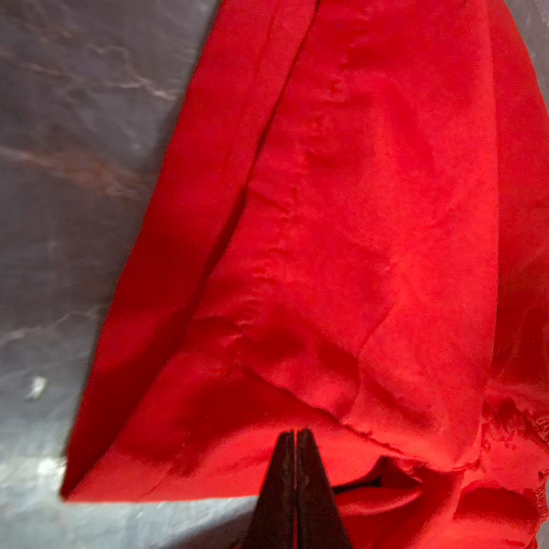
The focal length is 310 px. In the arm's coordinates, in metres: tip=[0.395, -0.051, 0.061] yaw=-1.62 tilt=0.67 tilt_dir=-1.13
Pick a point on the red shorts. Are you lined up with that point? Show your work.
Red shorts: pixel (359, 238)
Going straight down, the gripper lands at: (253, 409)
Error right in the picture ≈ 0.054 m
Error up in the picture ≈ 0.058 m
Picture right, in the arm's axes = (cos(yaw), sin(yaw)) = (cos(-1.62), sin(-1.62)) = (-0.049, -0.999)
Picture up, in the arm's axes = (-sin(yaw), cos(yaw)) = (0.999, -0.049)
Move = error right · picture right + error up · picture up = 0.054 · (-0.049, -0.999) + 0.058 · (0.999, -0.049) = (0.055, -0.057) m
Target = tip + move = (0.395, -0.051) + (0.055, -0.057) = (0.450, -0.108) m
Length of the move = √(0.055² + (-0.057)²) = 0.079 m
Lined up (within 0.02 m)? 0.079 ≥ 0.02, so no
